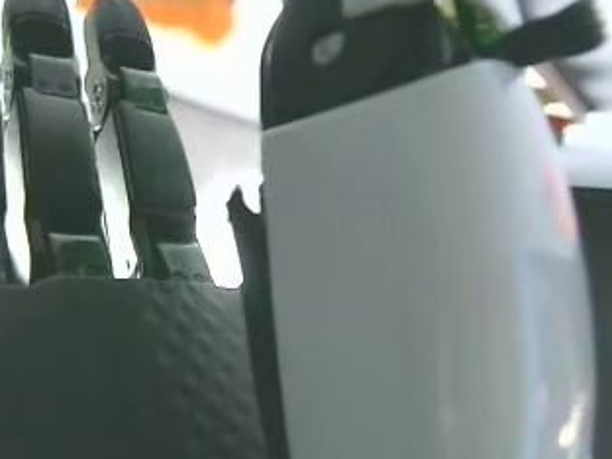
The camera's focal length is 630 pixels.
Along the camera's viewing axis, the surface at (222, 152) is 58.2 cm out.
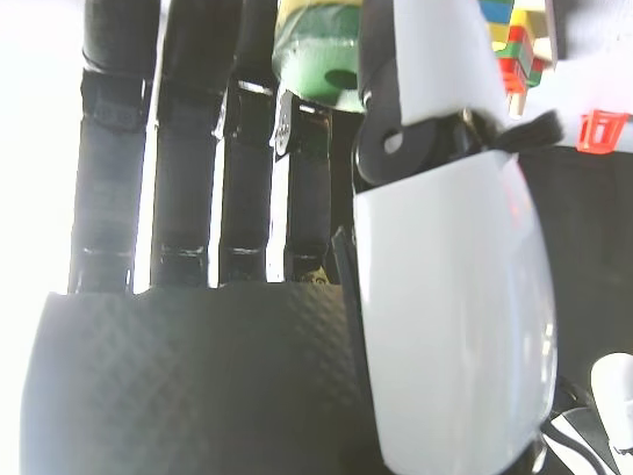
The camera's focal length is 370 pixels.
Along the camera's viewing axis, the surface at (568, 52) is 25.4 cm out.
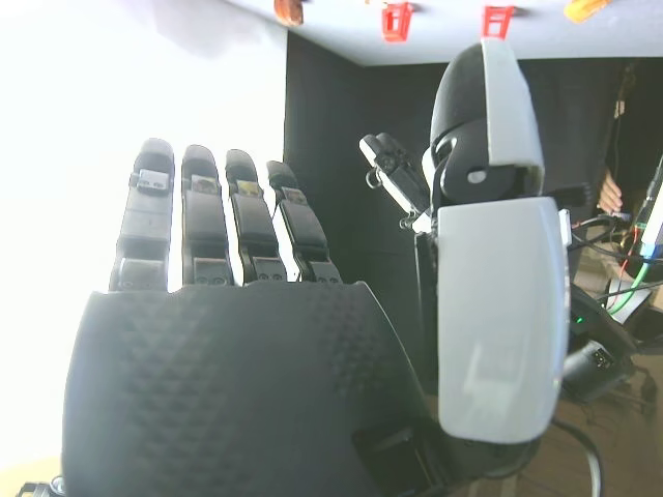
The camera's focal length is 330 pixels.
Along the camera's viewing axis, the surface at (41, 87) is 34.4 cm out.
